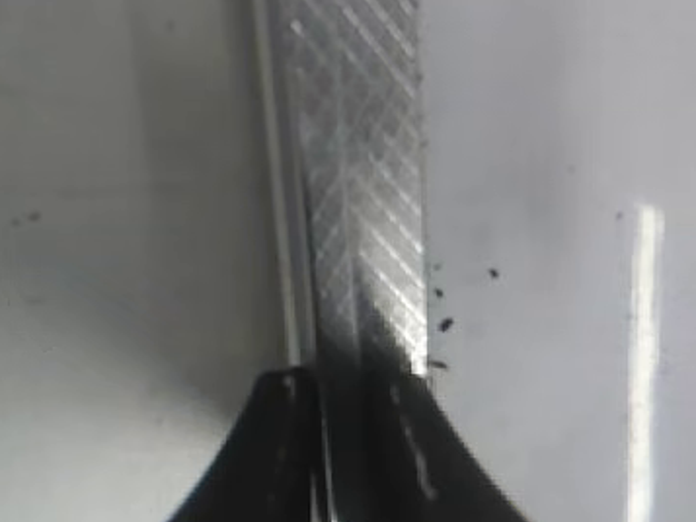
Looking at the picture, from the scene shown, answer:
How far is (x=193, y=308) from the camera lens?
11.9 cm

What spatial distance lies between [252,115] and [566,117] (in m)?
0.040

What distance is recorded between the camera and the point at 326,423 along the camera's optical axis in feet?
0.383

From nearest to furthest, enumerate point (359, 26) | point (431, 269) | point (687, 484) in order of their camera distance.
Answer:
1. point (359, 26)
2. point (431, 269)
3. point (687, 484)

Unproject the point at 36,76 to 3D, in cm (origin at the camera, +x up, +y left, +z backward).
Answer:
(2.0, 3.4, -10.4)

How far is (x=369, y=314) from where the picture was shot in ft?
0.376

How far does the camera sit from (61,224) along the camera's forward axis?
0.362ft

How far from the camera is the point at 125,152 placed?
0.110m

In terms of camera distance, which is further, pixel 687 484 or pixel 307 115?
pixel 687 484

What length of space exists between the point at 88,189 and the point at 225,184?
1.6cm

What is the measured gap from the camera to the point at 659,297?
13.6 cm

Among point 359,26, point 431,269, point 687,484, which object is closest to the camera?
point 359,26

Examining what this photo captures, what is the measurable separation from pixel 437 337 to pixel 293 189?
0.103 ft

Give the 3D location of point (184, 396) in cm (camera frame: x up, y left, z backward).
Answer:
(-1.7, 2.1, -12.3)

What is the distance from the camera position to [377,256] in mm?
113

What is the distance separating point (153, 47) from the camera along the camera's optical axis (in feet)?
0.351

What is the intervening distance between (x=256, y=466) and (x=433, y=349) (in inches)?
1.60

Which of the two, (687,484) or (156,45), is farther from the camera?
(687,484)

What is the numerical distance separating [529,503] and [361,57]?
7.3 cm

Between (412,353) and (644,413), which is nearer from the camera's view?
(412,353)

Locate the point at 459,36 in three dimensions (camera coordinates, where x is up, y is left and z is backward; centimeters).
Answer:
(2.7, -1.3, -11.4)

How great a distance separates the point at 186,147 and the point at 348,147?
0.020 m

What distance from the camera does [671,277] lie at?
135mm
